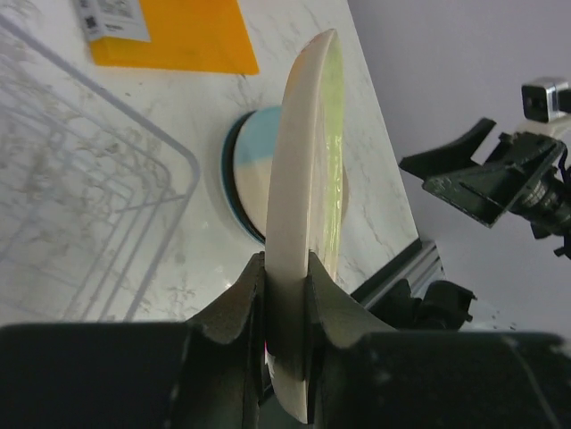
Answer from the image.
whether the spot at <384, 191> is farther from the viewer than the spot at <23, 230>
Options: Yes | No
Yes
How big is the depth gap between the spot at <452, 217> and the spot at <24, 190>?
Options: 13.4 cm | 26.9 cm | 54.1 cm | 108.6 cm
54.1 cm
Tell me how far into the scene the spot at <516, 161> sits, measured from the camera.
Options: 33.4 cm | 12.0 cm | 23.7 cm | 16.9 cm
33.4 cm
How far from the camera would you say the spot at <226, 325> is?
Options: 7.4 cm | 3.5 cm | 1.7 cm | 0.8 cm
7.4 cm
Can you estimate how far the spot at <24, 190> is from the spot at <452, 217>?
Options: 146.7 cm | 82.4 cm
82.4 cm
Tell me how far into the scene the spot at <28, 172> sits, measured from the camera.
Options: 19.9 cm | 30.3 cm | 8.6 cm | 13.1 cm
30.3 cm
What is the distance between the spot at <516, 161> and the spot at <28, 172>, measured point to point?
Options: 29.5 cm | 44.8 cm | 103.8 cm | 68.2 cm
44.8 cm
